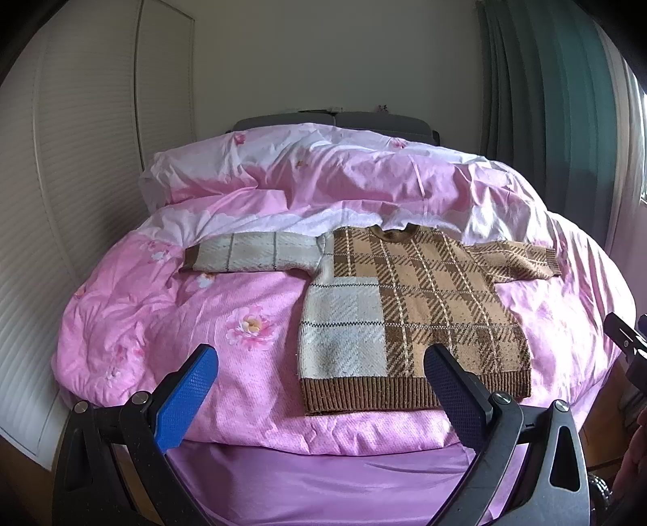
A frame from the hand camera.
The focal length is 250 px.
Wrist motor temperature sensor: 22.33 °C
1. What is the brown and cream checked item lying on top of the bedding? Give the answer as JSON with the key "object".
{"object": "sweater"}
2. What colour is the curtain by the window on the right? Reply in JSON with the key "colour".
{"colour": "teal"}
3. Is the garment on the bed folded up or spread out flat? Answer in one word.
Spread
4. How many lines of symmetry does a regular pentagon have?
A regular pentagon has five lines of symmetry.
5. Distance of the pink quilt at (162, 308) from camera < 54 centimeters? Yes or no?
yes
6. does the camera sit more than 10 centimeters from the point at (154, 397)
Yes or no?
no
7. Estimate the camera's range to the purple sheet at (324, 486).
That's 21.4 centimeters.
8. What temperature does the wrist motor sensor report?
22.33 °C
